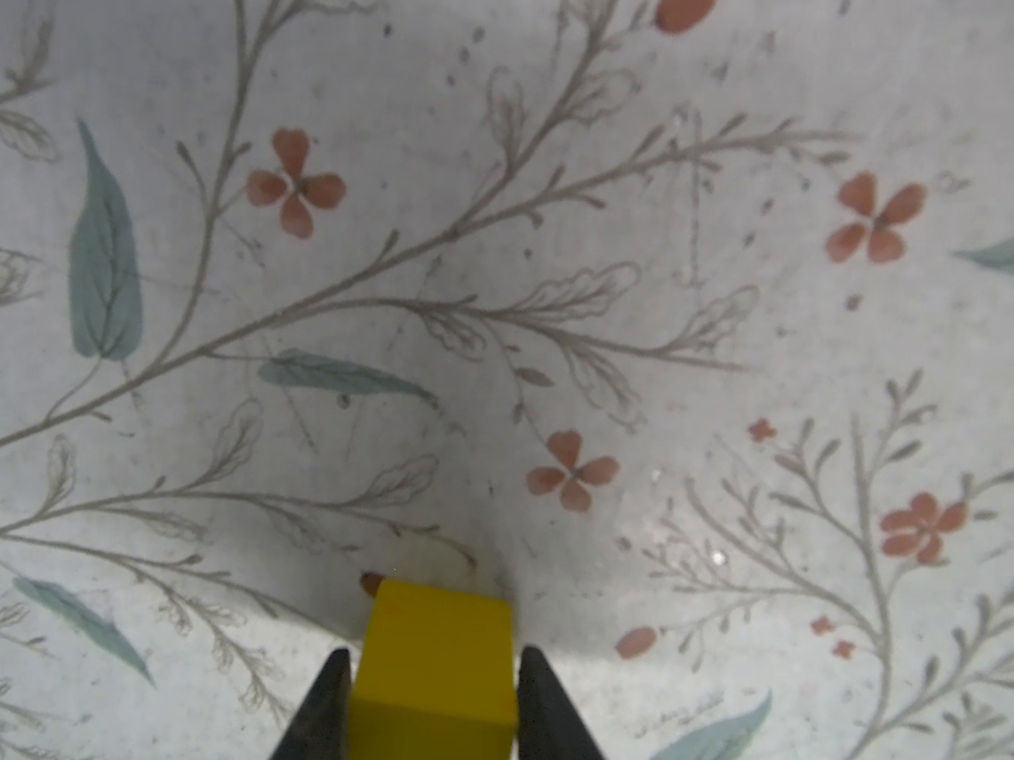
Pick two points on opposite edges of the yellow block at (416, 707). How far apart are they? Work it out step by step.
Actual size ~ 2.5 cm
Edges: (351, 695), (516, 727)
Size in pixels = sqrt((516 - 351)**2 + (727 - 695)**2) = 168 px
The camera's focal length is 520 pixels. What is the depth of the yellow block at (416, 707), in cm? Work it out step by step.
Distance = focal length * actual size / size in pixels = 520 * 2.5 / 168 = 7.7 cm
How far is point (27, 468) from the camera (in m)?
0.10
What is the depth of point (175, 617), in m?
0.11
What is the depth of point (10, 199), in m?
0.09
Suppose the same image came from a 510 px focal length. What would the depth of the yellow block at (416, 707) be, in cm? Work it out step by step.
Distance = focal length * actual size / size in pixels = 510 * 2.5 / 168 = 7.6 cm
